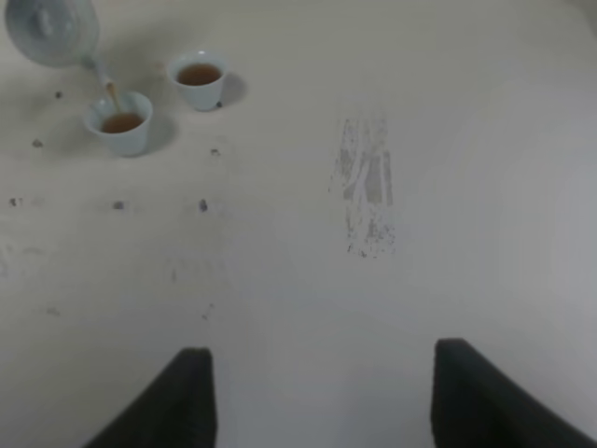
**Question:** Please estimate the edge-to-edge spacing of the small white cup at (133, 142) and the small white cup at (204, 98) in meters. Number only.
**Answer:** 0.034

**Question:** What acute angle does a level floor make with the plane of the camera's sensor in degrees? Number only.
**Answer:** 39

